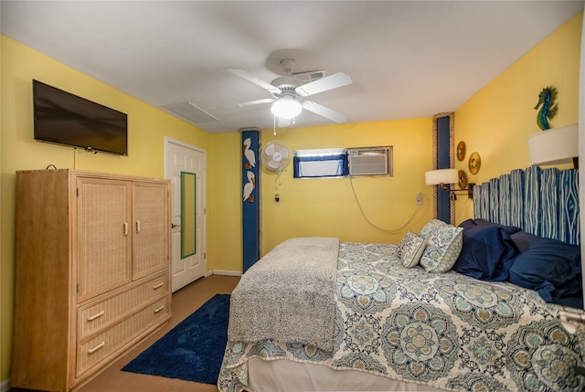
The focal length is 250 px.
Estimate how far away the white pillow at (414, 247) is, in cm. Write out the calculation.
Endpoints: (419, 234), (404, 267)
Real span ~ 28.1 cm
Span in pixels = sqrt((419 - 404)**2 + (267 - 234)**2) = 36 px
Distance = focal length * real span / span in pixels = 250 * 28.1 / 36 = 195.1 cm
